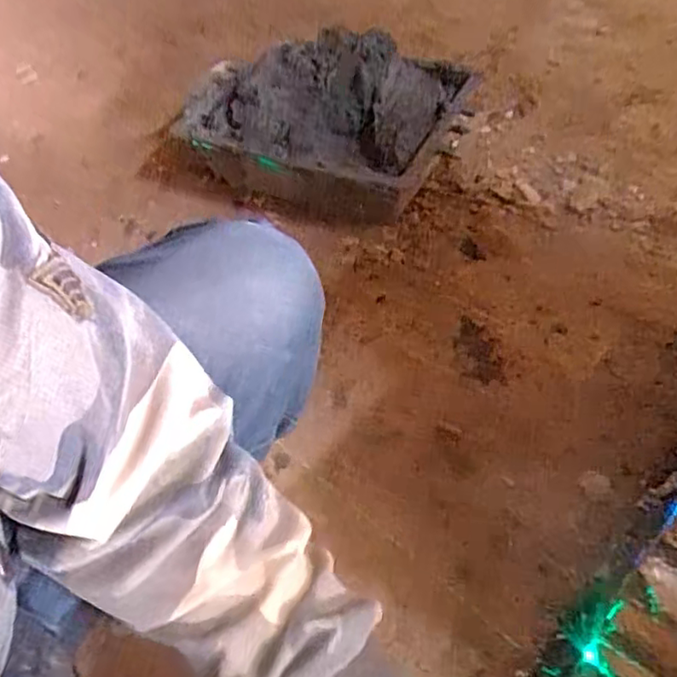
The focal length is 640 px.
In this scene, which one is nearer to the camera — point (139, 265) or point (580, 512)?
point (139, 265)

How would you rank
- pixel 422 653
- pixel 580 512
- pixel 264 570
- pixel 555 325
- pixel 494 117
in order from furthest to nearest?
pixel 494 117 > pixel 555 325 > pixel 580 512 > pixel 422 653 > pixel 264 570

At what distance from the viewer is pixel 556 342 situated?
31.72 inches

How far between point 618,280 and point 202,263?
656 millimetres

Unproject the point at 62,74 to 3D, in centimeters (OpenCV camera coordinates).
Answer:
(-62.3, -59.6, 143.8)

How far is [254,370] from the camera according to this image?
429 millimetres

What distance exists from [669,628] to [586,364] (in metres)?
0.44

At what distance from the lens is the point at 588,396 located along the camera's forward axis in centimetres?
76.1

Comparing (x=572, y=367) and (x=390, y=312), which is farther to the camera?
(x=390, y=312)

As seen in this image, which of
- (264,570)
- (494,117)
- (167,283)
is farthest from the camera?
(494,117)

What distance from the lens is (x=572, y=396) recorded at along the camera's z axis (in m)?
0.76

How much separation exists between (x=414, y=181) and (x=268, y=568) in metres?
0.62

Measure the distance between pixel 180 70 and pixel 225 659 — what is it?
3.791ft

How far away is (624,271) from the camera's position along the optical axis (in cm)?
88.4

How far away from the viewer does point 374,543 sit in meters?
0.66

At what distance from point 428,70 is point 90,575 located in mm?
876

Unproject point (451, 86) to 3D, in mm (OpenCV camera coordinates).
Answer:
(181, -403, 1017)

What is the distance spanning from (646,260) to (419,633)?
1.984 ft

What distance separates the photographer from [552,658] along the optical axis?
57.8 centimetres

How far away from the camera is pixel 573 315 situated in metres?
0.84

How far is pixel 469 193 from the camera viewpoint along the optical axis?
0.96 meters

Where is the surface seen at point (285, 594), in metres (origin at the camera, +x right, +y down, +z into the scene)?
(-0.030, 0.145, 0.361)

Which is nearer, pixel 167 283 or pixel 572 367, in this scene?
pixel 167 283
